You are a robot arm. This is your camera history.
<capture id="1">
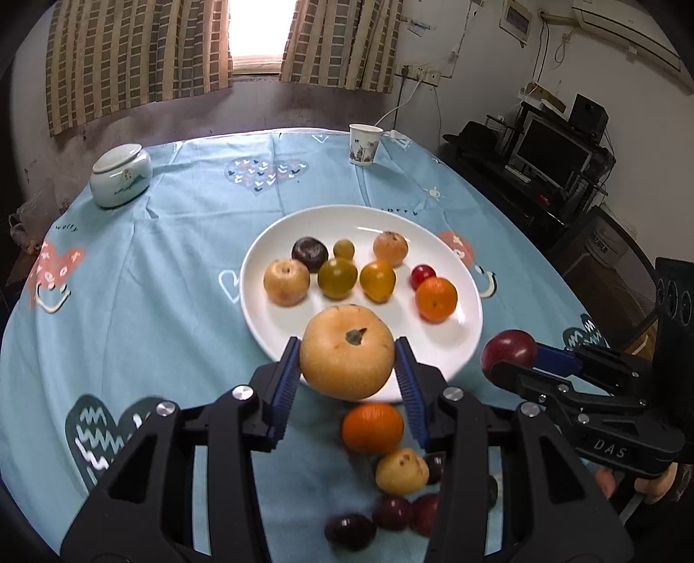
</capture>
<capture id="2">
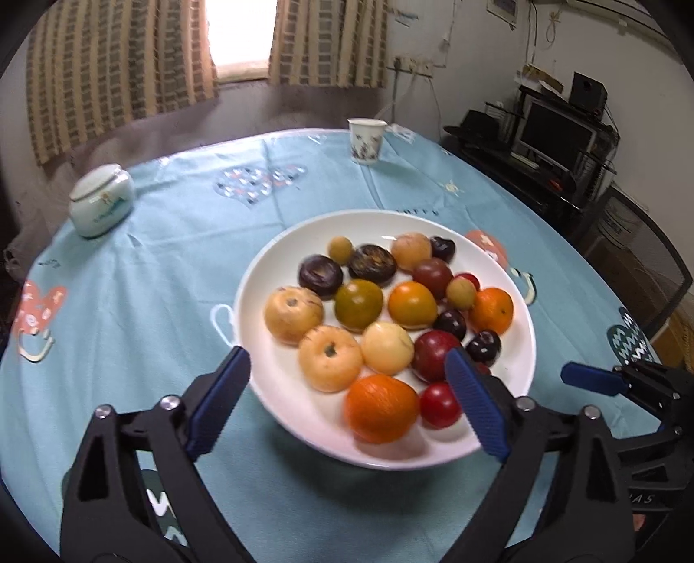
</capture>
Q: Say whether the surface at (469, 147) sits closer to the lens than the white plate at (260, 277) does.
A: No.
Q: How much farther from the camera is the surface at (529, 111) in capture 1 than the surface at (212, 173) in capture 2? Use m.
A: 0.642 meters.
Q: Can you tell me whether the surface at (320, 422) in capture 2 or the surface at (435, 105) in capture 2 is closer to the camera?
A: The surface at (320, 422) in capture 2.
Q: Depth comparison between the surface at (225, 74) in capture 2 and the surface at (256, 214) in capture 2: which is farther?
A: The surface at (225, 74) in capture 2.
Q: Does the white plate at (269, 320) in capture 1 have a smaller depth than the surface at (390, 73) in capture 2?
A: Yes.
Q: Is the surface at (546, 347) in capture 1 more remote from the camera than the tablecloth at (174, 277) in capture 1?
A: No.
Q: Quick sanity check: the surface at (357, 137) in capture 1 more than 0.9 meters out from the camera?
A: No.
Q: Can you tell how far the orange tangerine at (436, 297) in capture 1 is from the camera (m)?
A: 0.254 meters.
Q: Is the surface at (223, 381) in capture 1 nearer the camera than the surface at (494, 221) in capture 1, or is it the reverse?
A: The surface at (223, 381) in capture 1.
